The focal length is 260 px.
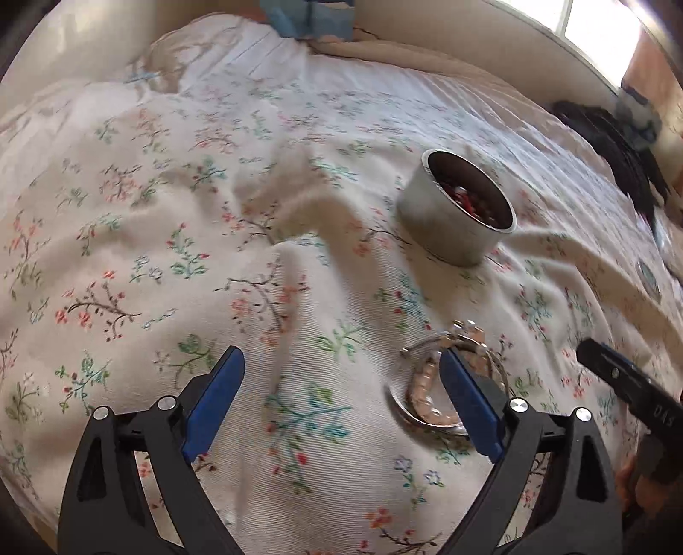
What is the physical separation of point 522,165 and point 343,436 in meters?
0.430

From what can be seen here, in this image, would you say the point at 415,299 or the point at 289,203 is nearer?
the point at 415,299

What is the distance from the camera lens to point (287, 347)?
4.98 inches

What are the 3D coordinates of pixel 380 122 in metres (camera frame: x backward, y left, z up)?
(-0.324, -0.059, 0.221)

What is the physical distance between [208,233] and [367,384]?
16.6 centimetres

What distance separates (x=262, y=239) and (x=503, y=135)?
1.779 ft

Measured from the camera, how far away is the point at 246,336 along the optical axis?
0.130 metres

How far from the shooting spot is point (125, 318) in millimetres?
118

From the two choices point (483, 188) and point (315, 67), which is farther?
point (315, 67)

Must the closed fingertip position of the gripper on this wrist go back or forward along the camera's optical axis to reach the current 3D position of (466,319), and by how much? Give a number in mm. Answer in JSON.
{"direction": "forward", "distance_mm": 37}

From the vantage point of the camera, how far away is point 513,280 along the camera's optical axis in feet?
0.635

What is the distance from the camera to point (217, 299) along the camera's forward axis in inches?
5.24

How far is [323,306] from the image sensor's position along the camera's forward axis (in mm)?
142

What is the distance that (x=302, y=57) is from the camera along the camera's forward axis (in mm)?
512

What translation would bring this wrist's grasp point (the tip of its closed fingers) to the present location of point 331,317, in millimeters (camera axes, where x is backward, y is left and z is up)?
(-9, 4, 14)

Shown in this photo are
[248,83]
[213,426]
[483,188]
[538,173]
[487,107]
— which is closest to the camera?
[213,426]

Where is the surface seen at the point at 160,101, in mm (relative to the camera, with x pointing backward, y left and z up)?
(-233, 242, 239)

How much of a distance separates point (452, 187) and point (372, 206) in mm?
91

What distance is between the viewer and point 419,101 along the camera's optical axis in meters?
0.439

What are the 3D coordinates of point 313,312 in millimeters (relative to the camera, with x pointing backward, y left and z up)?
(-137, 13, -18)

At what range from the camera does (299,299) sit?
0.142 m

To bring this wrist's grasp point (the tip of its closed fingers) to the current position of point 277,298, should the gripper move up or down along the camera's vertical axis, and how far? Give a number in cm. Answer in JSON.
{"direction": "up", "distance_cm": 2.3}

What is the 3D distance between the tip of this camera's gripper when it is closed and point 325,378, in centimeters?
2.2

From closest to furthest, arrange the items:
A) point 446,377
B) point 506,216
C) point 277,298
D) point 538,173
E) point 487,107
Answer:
point 446,377 < point 277,298 < point 506,216 < point 538,173 < point 487,107

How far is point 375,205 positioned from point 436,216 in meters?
0.049
